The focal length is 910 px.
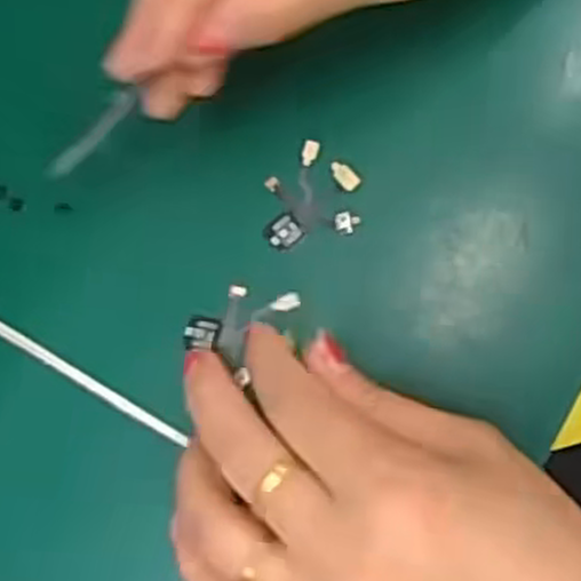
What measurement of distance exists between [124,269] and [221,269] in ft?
0.106

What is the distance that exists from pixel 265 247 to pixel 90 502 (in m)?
0.330

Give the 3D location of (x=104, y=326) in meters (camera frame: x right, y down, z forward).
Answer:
(-0.060, 0.011, 0.303)

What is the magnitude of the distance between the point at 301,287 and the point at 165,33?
91 millimetres

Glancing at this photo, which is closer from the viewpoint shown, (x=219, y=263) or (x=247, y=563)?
(x=247, y=563)

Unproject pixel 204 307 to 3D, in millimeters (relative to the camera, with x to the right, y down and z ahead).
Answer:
(-28, 5, 301)

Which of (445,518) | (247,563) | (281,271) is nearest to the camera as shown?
(445,518)

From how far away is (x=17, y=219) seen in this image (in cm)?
31.4

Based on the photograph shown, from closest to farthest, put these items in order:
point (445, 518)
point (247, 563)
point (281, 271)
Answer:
point (445, 518), point (247, 563), point (281, 271)

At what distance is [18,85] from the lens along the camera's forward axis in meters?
0.327

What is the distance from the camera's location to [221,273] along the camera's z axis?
0.302 metres

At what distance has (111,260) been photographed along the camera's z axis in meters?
0.307

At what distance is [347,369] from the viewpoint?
0.847ft

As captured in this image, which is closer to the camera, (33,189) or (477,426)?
(477,426)

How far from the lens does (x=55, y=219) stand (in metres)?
0.311

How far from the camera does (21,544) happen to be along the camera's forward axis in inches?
22.13

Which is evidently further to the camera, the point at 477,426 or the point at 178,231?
the point at 178,231

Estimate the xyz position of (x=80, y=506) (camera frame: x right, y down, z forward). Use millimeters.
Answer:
(-126, 130, 574)

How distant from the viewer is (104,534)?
57.1 cm

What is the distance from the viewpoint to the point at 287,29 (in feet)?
0.846

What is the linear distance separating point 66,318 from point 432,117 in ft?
0.452

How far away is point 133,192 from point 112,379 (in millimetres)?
62
